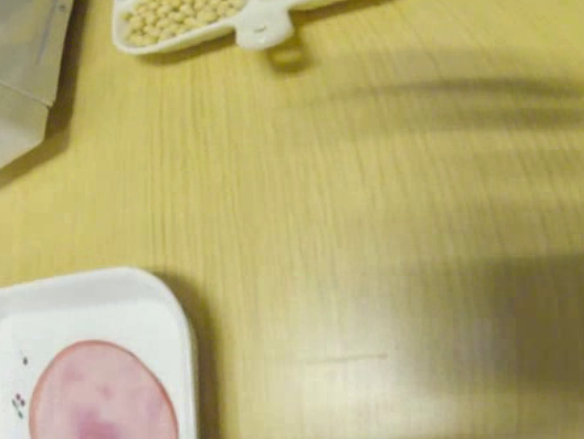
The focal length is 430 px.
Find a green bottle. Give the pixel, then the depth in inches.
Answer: Not in view
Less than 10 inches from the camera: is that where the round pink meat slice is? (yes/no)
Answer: Yes
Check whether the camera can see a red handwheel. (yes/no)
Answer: No
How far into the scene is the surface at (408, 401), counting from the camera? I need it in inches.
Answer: Around 4.4 inches
